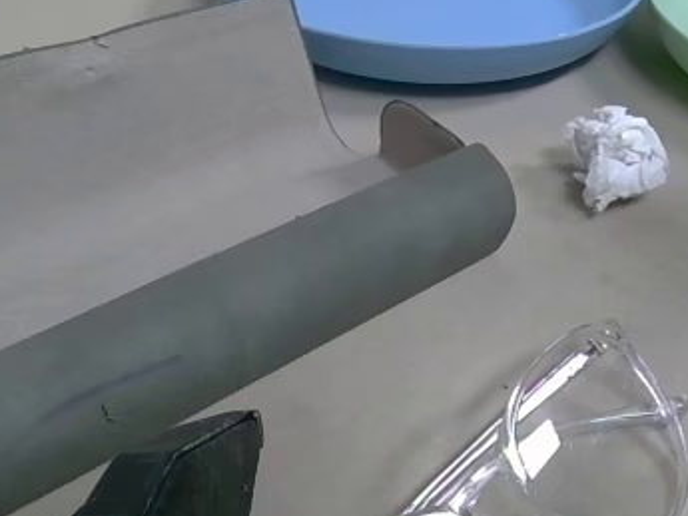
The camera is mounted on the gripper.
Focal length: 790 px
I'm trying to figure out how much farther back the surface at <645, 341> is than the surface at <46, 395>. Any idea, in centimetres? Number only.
4.8
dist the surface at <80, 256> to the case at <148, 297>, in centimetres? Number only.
6.3
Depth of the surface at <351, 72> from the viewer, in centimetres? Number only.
29.3
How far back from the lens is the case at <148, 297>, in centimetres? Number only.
16.9
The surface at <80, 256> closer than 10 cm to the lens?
no
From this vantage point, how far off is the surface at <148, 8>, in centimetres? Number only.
34.4
